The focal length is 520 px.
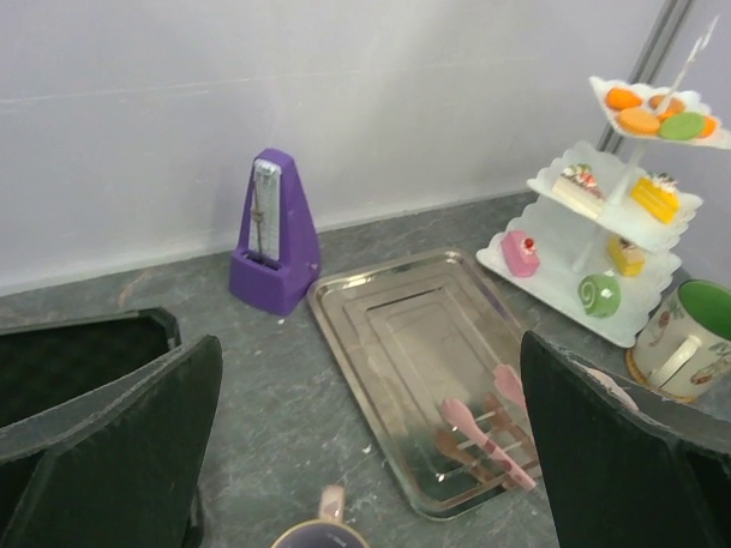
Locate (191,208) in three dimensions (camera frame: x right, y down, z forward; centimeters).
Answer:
(-23.7, -9.0, 71.1)

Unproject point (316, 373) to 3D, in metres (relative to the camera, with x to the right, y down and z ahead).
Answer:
(-0.059, 0.119, 0.620)

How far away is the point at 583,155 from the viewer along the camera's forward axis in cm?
73.7

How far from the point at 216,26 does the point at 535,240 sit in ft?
1.79

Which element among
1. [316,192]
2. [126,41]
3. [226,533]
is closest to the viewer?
[226,533]

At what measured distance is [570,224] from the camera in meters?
0.85

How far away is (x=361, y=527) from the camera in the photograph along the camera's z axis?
0.50 meters

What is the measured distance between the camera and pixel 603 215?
0.65 meters

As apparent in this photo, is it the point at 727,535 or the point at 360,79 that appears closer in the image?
the point at 727,535

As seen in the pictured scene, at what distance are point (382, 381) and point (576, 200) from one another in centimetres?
33.7

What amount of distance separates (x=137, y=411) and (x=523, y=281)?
712 mm

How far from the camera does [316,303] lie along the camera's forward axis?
68.5cm

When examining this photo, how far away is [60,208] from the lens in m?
0.64

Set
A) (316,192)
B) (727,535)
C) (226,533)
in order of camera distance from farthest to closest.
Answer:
(316,192), (226,533), (727,535)

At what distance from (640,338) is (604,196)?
19.1 cm

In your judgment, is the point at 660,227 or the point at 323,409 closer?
the point at 323,409

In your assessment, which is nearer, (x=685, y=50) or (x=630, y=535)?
(x=630, y=535)

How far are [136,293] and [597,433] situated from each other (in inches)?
26.62

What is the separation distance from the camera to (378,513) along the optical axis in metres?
0.51

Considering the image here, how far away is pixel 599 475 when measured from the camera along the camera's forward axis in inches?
3.75

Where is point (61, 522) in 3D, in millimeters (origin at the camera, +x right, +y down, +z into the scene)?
(-43, 35, 73)

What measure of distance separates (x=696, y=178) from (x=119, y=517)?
37.47 inches

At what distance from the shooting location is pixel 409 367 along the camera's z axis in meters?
0.64
